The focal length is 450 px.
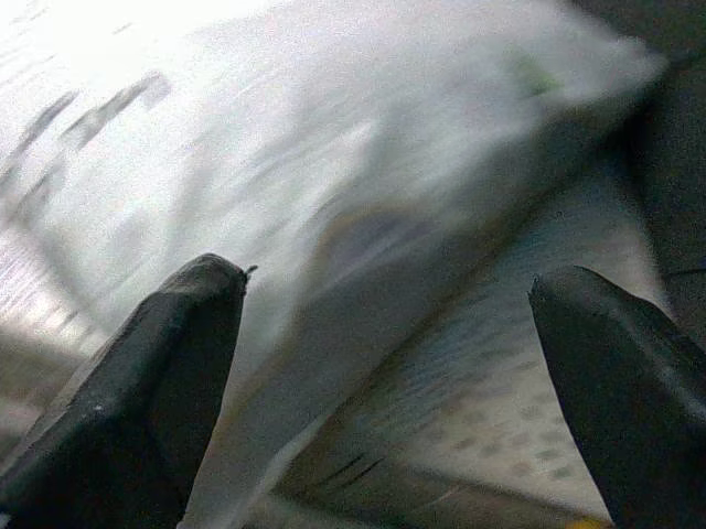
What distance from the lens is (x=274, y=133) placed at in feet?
0.771

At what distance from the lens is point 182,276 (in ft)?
0.287

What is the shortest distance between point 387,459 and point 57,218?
0.227 m

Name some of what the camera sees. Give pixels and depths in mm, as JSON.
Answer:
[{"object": "pillow", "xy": [364, 143], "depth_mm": 245}]

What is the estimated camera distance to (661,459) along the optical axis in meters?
0.063

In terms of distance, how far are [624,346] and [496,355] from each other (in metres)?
0.270

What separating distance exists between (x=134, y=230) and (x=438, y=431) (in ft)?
0.689

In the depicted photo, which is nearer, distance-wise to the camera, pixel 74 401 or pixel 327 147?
pixel 74 401

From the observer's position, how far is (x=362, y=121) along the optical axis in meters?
0.252

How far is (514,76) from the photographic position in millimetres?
316

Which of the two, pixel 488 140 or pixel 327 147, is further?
pixel 488 140

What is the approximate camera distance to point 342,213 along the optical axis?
0.732ft

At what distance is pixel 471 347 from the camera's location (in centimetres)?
33.0

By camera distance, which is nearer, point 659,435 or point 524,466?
point 659,435

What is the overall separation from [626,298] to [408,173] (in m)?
0.180

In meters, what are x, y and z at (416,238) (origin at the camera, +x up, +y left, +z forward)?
(0.011, -0.034, 0.246)

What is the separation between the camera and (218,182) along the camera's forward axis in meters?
0.216

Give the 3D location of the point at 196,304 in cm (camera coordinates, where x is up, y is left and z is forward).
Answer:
(-0.8, 2.6, 7.4)
